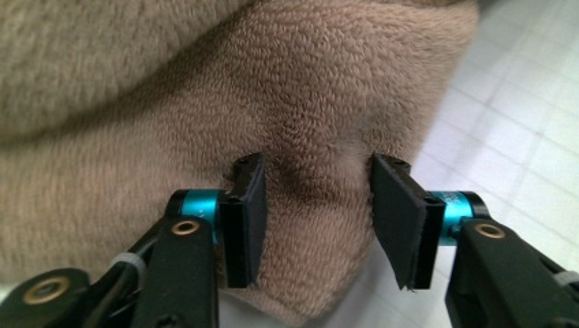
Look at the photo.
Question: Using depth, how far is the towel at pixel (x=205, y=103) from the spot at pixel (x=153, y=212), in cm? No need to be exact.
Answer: 4 centimetres

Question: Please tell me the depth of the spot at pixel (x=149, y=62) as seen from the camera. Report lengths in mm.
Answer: 88 millimetres

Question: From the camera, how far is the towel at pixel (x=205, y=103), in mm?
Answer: 96 millimetres

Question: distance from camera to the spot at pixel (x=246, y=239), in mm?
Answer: 73 millimetres

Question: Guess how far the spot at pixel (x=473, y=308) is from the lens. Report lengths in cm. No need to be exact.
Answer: 7 centimetres

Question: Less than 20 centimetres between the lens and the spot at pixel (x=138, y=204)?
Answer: yes

